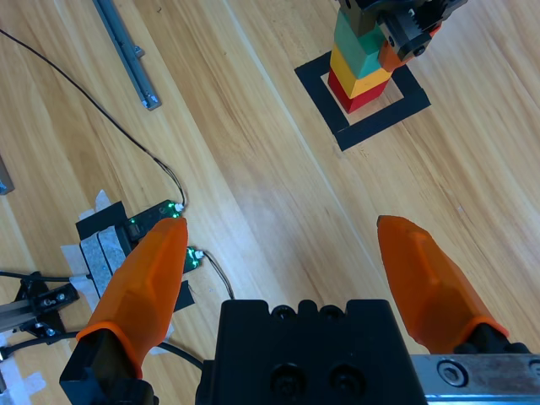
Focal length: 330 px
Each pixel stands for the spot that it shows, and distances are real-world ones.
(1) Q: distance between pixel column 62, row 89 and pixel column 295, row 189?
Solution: roughly 0.284 metres
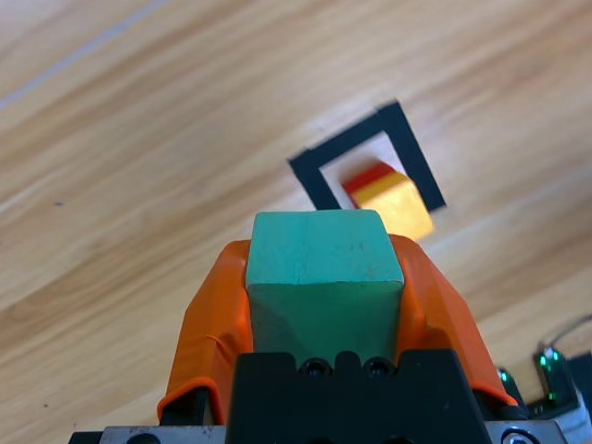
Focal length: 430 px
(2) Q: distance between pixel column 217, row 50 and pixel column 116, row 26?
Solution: roughly 0.079 metres
